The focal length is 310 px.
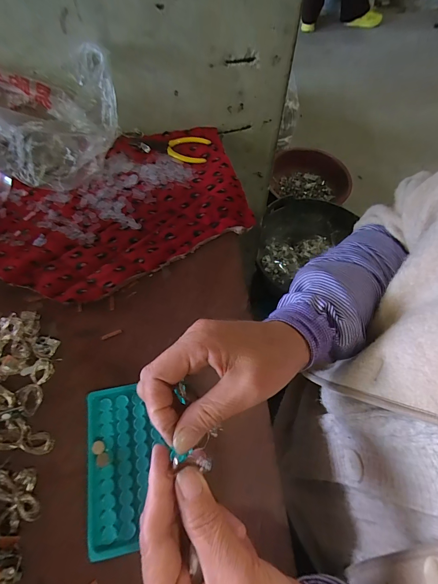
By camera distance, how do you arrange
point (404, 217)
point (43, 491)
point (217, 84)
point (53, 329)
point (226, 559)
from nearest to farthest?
point (226, 559), point (43, 491), point (404, 217), point (53, 329), point (217, 84)

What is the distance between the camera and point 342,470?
0.29m

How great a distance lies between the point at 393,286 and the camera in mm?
273

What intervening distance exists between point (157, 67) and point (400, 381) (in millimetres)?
471

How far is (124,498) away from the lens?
269 millimetres

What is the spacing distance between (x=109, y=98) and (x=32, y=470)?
43.4 centimetres

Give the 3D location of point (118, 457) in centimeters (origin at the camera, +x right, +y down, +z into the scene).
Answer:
(-9.3, 15.2, 28.4)

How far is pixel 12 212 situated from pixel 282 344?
0.41m

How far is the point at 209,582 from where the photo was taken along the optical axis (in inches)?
6.67

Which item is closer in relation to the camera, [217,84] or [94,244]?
[94,244]

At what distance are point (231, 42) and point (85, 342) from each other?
42.4 centimetres

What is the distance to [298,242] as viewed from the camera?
3.981 ft

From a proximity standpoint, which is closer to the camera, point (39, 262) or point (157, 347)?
point (157, 347)

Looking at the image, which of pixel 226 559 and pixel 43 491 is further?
pixel 43 491

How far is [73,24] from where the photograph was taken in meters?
0.37

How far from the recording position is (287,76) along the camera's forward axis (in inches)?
18.09

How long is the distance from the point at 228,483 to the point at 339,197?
1450 millimetres

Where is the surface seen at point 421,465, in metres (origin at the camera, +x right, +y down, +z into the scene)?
(0.138, 0.118, 0.210)

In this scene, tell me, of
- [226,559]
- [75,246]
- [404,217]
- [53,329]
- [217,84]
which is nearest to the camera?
[226,559]

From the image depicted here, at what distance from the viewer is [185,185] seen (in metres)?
0.44

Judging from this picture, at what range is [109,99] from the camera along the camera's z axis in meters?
0.40

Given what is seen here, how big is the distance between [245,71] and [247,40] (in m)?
0.04

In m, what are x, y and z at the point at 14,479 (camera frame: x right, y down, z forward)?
(-0.180, 0.166, 0.272)
